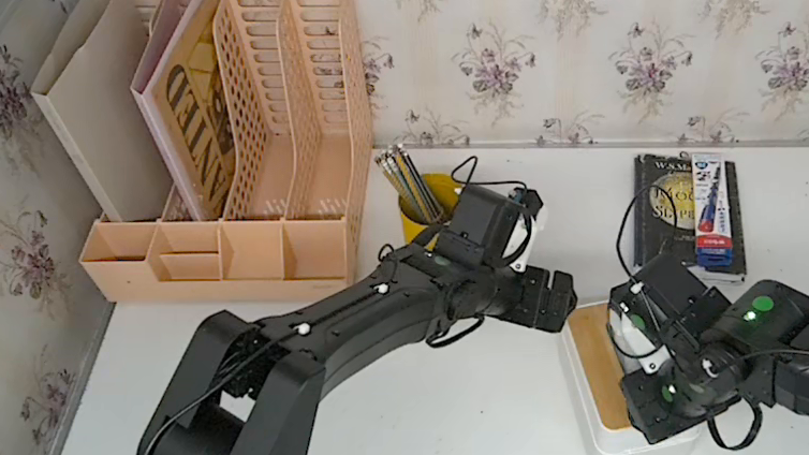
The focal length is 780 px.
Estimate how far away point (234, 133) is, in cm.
106.8
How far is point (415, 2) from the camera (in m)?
1.088
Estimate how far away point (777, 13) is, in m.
1.106
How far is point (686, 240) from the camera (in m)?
1.092
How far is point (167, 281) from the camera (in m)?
1.027
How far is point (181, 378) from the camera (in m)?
0.520
